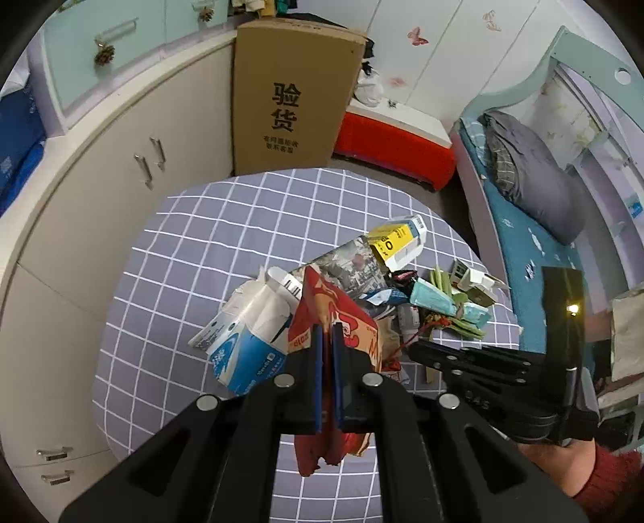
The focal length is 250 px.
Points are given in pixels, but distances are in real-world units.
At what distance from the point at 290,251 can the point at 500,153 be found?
52.04 inches

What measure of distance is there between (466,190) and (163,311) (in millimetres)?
1444

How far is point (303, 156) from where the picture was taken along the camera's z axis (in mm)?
1011

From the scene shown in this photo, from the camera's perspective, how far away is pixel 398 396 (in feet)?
0.218

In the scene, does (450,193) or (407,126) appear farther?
(450,193)

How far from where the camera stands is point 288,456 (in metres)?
0.194

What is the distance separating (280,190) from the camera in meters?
0.330

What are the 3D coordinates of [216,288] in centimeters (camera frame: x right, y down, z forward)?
(-11.9, 2.1, 25.4)

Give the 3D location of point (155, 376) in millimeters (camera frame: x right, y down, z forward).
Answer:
(-176, 112, 196)

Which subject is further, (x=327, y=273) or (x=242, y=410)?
(x=327, y=273)

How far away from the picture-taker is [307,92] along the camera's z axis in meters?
0.728

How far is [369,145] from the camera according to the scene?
1.263m

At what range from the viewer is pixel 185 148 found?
2.024ft

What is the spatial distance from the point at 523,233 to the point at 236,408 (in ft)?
4.489

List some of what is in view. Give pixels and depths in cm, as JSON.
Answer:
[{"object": "red cooler", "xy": [394, 145], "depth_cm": 123.2}, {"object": "bed", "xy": [523, 241], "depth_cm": 90.7}, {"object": "red paper bag", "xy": [318, 298], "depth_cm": 13.3}, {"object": "blue-white tissue pack", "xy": [245, 342], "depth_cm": 19.6}, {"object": "tall cardboard box", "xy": [290, 105], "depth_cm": 78.3}]

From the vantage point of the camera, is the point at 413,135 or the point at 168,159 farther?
the point at 413,135

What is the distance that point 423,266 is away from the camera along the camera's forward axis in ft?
1.076

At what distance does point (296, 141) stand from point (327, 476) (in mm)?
1068
